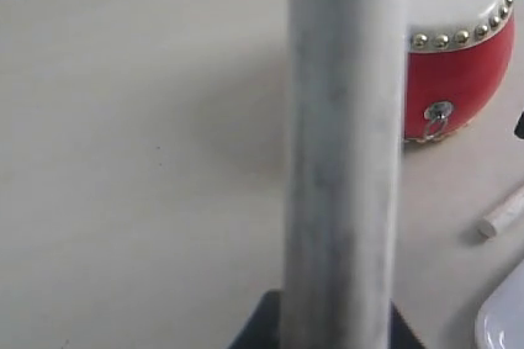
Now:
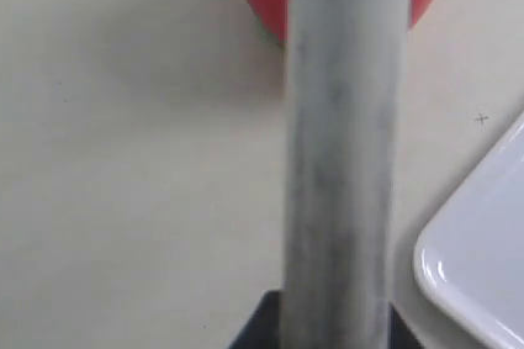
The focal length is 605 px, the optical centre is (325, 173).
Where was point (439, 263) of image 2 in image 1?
[500, 334]
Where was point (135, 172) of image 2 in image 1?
[216, 229]
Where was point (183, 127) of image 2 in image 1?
[262, 193]
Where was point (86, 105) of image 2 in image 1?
[179, 169]
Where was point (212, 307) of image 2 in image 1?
out of view
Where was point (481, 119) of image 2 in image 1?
out of view
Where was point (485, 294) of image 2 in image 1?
out of view
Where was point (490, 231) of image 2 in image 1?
out of view
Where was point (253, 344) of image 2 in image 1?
on the gripper
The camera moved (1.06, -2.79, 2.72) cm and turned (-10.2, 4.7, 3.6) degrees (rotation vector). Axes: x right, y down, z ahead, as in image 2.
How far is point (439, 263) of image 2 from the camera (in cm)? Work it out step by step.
In image 1: (500, 334)
Lens distortion: small
Without the rotation = (500, 334) rotated by (10.2, -4.7, -3.6) degrees = (449, 212)
Disparity in y = 212 - 263 = -51 px
Pixels from centre = 212 - 173 = 39 px
Depth = (focal length * move down - pixels from centre * move ahead) / disparity = (605 * (-2.79) - 39 * 2.72) / (-51) = (-1687.95 - 106.08) / (-51) = -1794.03 / (-51) = 35.2 cm
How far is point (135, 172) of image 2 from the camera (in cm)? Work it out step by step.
In image 1: (216, 229)
Lens distortion: small
Without the rotation = (216, 229) rotated by (10.2, -4.7, -3.6) degrees = (164, 130)
Disparity in y = 130 - 172 = -42 px
Pixels from centre = 130 - 173 = -43 px
Depth = (focal length * move down - pixels from centre * move ahead) / disparity = (605 * (-2.79) - (-43) * 2.72) / (-42) = (-1687.95 - (-116.96)) / (-42) = -1570.99 / (-42) = 37.4 cm
